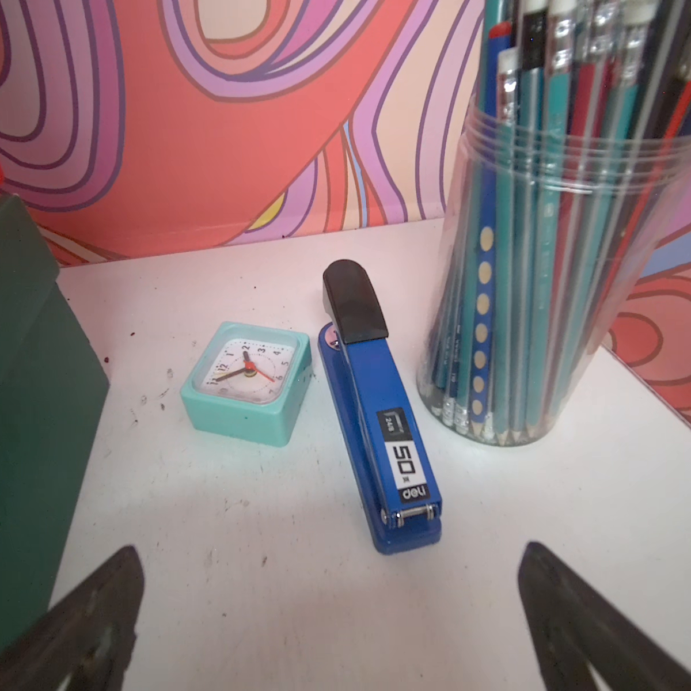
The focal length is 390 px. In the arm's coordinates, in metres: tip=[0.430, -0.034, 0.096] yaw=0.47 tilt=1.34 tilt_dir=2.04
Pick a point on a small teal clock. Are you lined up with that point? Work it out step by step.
Small teal clock: at (243, 392)
Going straight down, the gripper lands at: (335, 666)
Gap right in the image ≈ -0.052 m
Gap up in the image ≈ 0.107 m
Image right, in the arm's axes = (cos(yaw), sin(yaw)) = (cos(0.47), sin(0.47)) = (0.892, 0.453)
Image up, in the arm's axes = (-sin(yaw), cos(yaw)) = (-0.453, 0.892)
Move = gap right × image right + gap up × image up = -0.052 × (0.892, 0.453) + 0.107 × (-0.453, 0.892) = (-0.095, 0.072) m
Goal = tip + move = (0.430, -0.034) + (-0.095, 0.072) = (0.335, 0.038) m
Length of the move = √((-0.095)² + 0.072²) = 0.119 m
Lined up (within 0.02 m)? 0.119 ≥ 0.02, so no
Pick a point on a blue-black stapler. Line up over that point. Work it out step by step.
Blue-black stapler: at (400, 497)
Going straight down, the gripper lands at: (335, 666)
Gap right in the image ≈ 0.027 m
Gap up in the image ≈ 0.047 m
Image right, in the arm's axes = (cos(yaw), sin(yaw)) = (cos(0.47), sin(0.47)) = (0.892, 0.453)
Image up, in the arm's axes = (-sin(yaw), cos(yaw)) = (-0.453, 0.892)
Move = gap right × image right + gap up × image up = 0.027 × (0.892, 0.453) + 0.047 × (-0.453, 0.892) = (0.003, 0.054) m
Goal = tip + move = (0.430, -0.034) + (0.003, 0.054) = (0.433, 0.020) m
Length of the move = √(0.003² + 0.054²) = 0.054 m
Already lined up (within 0.02 m)? 0.054 ≥ 0.02, so no
